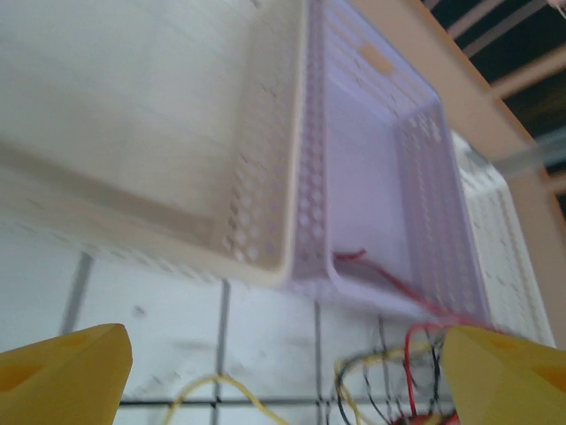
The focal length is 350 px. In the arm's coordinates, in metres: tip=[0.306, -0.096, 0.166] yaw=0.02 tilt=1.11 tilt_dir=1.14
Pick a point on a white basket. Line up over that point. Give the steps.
White basket: at (150, 123)
Going straight down, the gripper lands at: (102, 368)
Gap right in the image ≈ -0.006 m (as if seen from straight overhead; perspective puts the point's pixel right of the landing spot)
Gap up in the image ≈ 0.171 m
Image right, in the arm's axes = (cos(yaw), sin(yaw)) = (cos(0.02), sin(0.02)) = (1.000, 0.020)
Image up, in the arm's axes = (-sin(yaw), cos(yaw)) = (-0.020, 1.000)
Move = gap right × image right + gap up × image up = -0.006 × (1.000, 0.020) + 0.171 × (-0.020, 1.000) = (-0.009, 0.171) m
New position = tip + move = (0.306, -0.096) + (-0.009, 0.171) = (0.297, 0.075) m
Length of the move = √((-0.009)² + 0.171²) = 0.171 m
Lined up before moving (within 0.02 m)? 0.171 ≥ 0.02, so no
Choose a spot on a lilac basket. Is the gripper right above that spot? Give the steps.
Lilac basket: at (380, 186)
Going straight down, the gripper lands at: (102, 368)
Gap right in the image ≈ 0.299 m
Gap up in the image ≈ 0.236 m
Image right, in the arm's axes = (cos(yaw), sin(yaw)) = (cos(0.02), sin(0.02)) = (1.000, 0.020)
Image up, in the arm's axes = (-sin(yaw), cos(yaw)) = (-0.020, 1.000)
Move = gap right × image right + gap up × image up = 0.299 × (1.000, 0.020) + 0.236 × (-0.020, 1.000) = (0.294, 0.242) m
New position = tip + move = (0.306, -0.096) + (0.294, 0.242) = (0.600, 0.146) m
Length of the move = √(0.294² + 0.242²) = 0.381 m
Lined up (within 0.02 m)? 0.381 ≥ 0.02, so no
